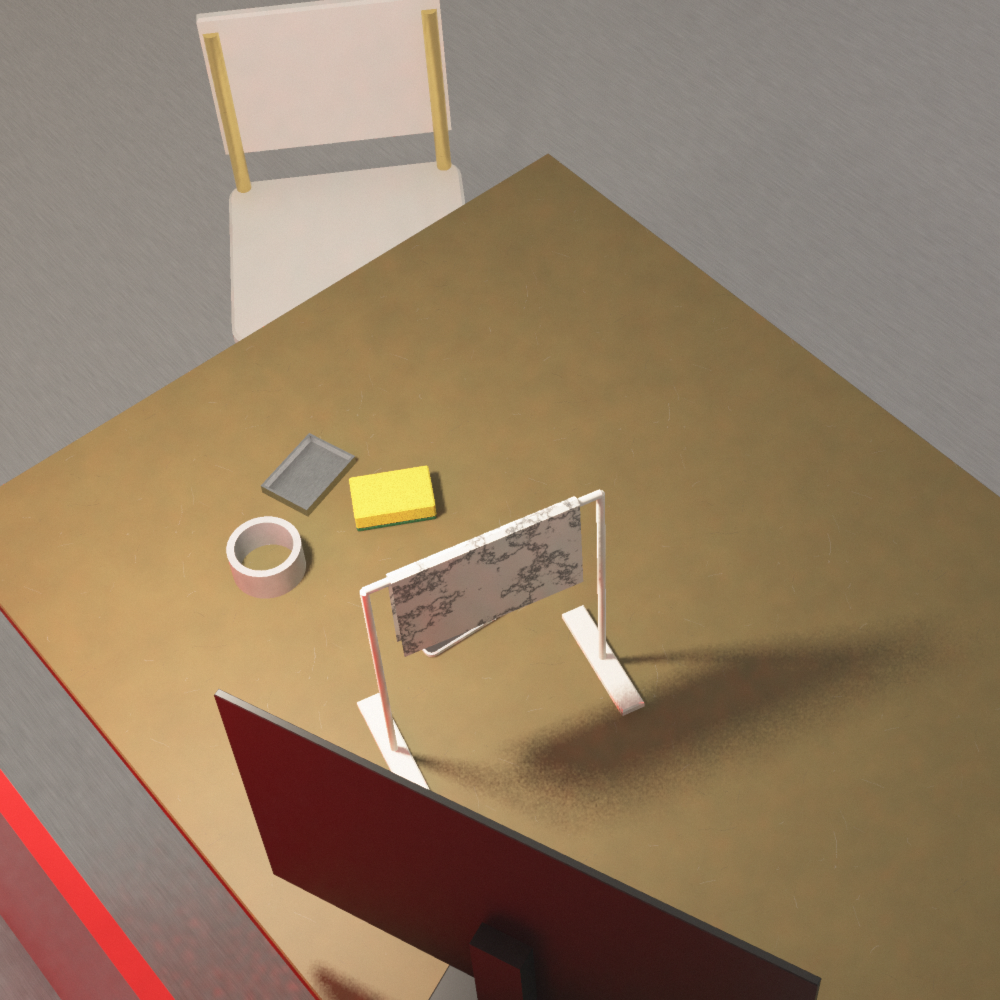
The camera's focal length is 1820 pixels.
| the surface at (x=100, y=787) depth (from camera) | 3.19 m |
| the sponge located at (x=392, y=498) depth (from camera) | 2.37 m |
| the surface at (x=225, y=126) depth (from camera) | 3.30 m |
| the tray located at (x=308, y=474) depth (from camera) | 2.44 m |
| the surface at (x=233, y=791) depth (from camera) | 2.15 m |
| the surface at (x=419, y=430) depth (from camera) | 2.48 m |
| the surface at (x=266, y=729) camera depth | 1.66 m |
